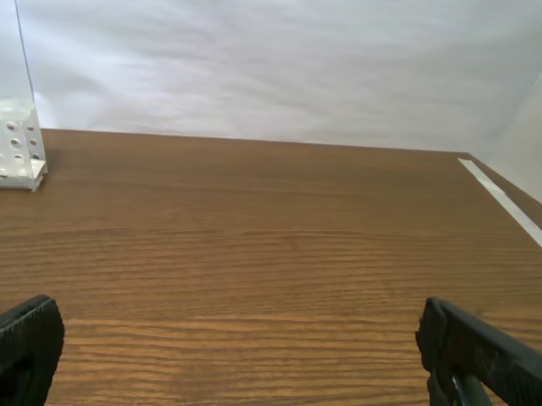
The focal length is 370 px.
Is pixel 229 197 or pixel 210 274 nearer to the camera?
pixel 210 274

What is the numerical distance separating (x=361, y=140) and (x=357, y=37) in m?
0.18

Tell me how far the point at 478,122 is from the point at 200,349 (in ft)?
2.17

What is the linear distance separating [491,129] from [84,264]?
0.73 m

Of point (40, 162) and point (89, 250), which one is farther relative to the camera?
point (40, 162)

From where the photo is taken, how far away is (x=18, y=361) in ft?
0.25

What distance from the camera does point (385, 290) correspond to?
14.63 inches

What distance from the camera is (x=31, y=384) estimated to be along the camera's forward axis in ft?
0.27

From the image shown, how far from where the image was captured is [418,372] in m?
0.30

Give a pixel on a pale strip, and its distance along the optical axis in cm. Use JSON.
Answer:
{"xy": [529, 227], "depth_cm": 53.2}

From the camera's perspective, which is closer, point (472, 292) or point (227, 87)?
point (472, 292)

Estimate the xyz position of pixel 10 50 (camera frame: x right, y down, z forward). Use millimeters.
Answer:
(-369, -218, 493)

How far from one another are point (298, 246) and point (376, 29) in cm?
37.6

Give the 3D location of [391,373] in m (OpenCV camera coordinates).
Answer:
(0.092, 0.132, 0.291)

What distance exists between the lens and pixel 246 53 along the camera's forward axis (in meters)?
0.56

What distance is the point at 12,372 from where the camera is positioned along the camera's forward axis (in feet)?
0.25

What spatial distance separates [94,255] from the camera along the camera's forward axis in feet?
1.12

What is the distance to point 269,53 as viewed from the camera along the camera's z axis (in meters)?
0.56
